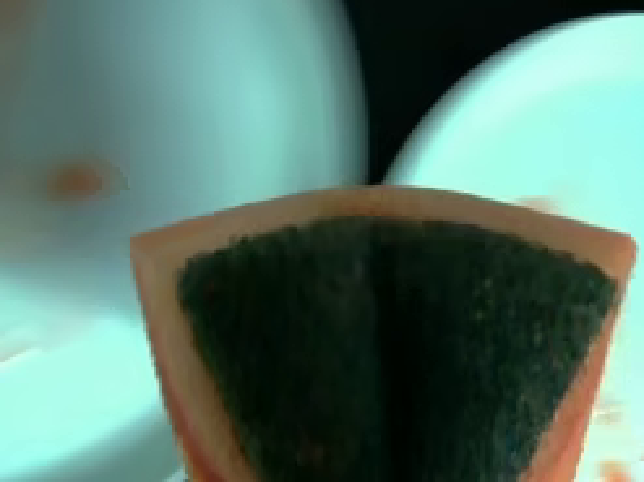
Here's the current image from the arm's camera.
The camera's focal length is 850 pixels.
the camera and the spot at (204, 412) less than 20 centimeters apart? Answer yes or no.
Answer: Yes.
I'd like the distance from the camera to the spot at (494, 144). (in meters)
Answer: 0.242
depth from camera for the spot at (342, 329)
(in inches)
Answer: 3.4
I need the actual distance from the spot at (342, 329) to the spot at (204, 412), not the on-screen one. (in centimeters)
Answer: 1.7
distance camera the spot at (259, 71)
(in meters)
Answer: 0.218
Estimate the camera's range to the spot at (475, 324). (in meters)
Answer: 0.088
